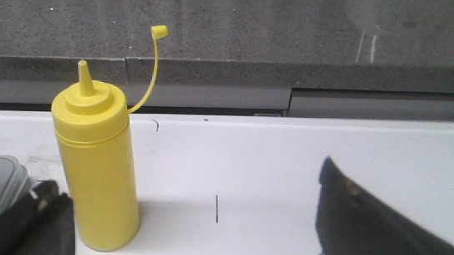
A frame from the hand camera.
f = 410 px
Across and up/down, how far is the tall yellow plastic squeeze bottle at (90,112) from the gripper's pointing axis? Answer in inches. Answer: left: 3.1, down: 2.2
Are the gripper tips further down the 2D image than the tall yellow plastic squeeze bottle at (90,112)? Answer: yes
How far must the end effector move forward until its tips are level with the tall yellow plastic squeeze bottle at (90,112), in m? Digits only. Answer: 0.199
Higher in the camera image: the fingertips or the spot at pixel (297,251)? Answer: the fingertips
